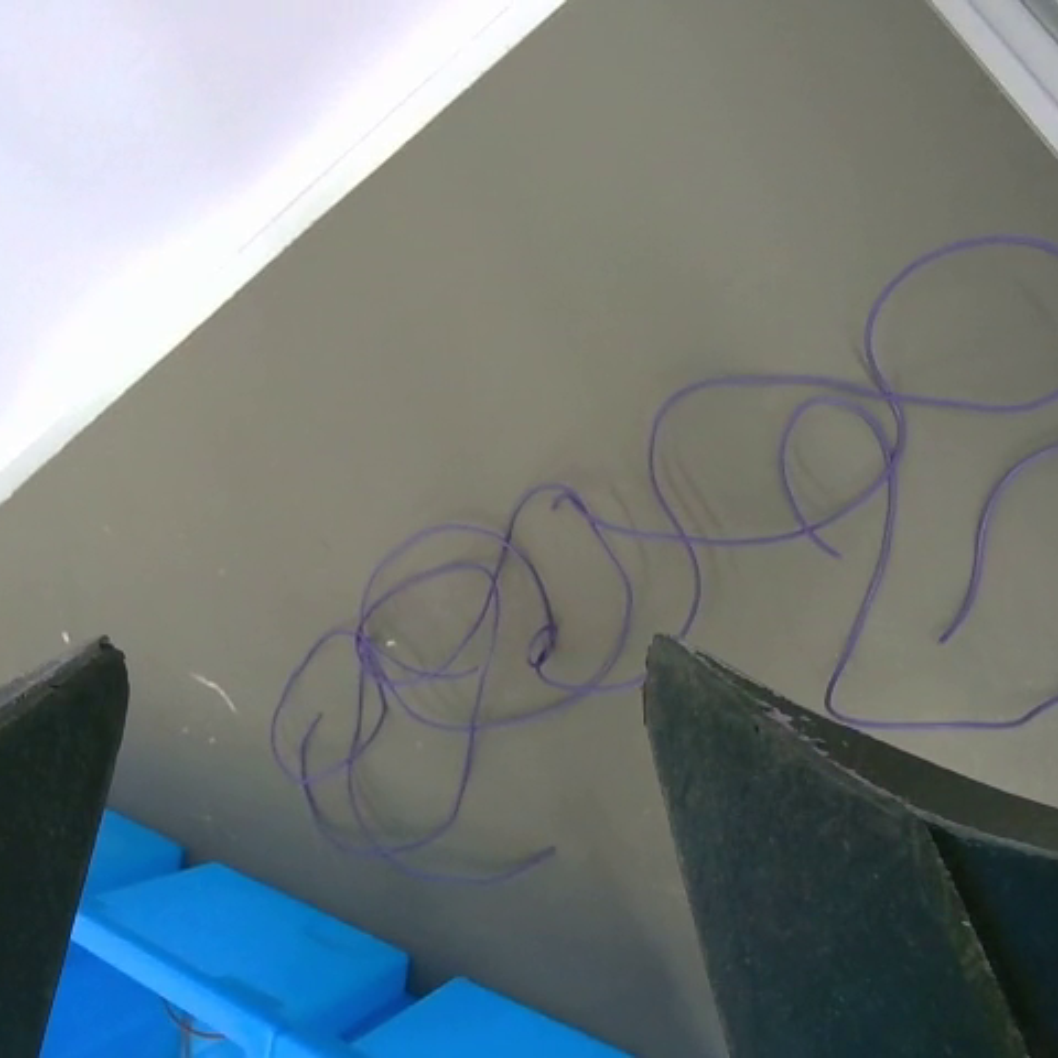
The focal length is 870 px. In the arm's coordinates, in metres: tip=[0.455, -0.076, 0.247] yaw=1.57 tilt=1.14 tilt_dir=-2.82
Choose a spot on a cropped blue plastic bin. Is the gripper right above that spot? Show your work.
Cropped blue plastic bin: at (461, 1019)
Spot straight below the gripper: (715, 670)
Gap right in the image ≈ -0.097 m
Gap up in the image ≈ -0.138 m
Image right, in the arm's axes = (cos(yaw), sin(yaw)) = (cos(1.57), sin(1.57)) = (0.001, 1.000)
Image up, in the arm's axes = (-sin(yaw), cos(yaw)) = (-1.000, 0.001)
Move = gap right × image right + gap up × image up = -0.097 × (0.001, 1.000) + (-0.138) × (-1.000, 0.001) = (0.138, -0.097) m
New position = tip + move = (0.455, -0.076) + (0.138, -0.097) = (0.593, -0.173) m
Distance to move = √(0.138² + (-0.097)²) = 0.169 m
Lined up (within 0.02 m)? 0.169 ≥ 0.02, so no
